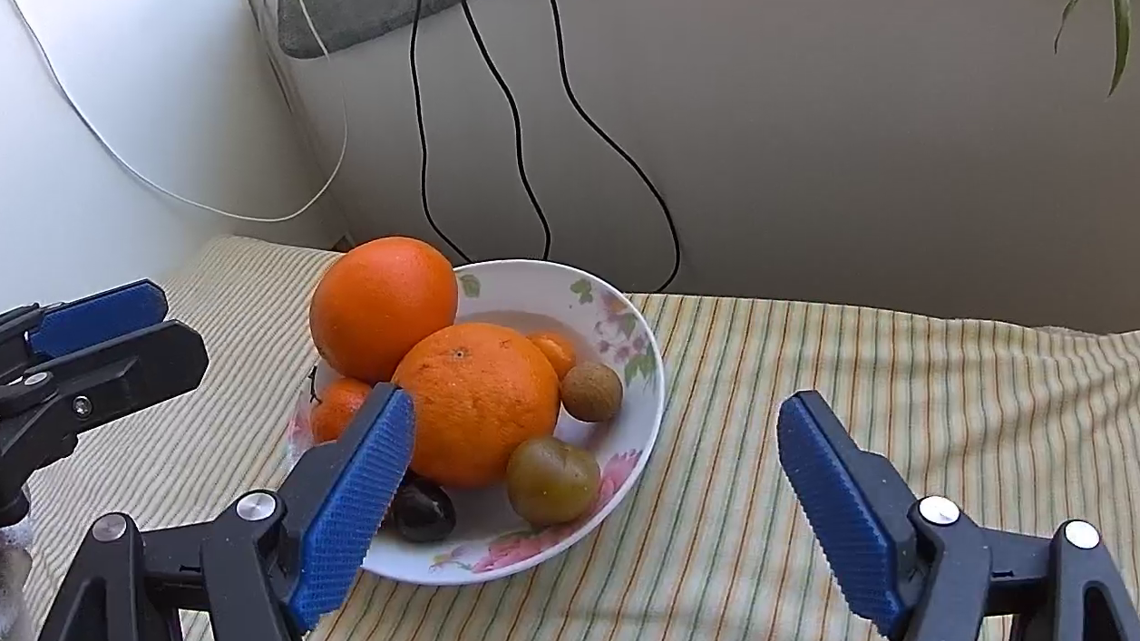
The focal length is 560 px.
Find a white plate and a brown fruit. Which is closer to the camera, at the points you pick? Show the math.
White plate: pixel (521, 294), depth ≈ 29.4 cm
Brown fruit: pixel (590, 393), depth ≈ 21.9 cm
Compare the depths: 21.9 < 29.4
Closer to the camera: brown fruit
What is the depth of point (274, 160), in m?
0.55
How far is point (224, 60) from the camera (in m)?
0.47
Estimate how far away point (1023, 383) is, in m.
0.20
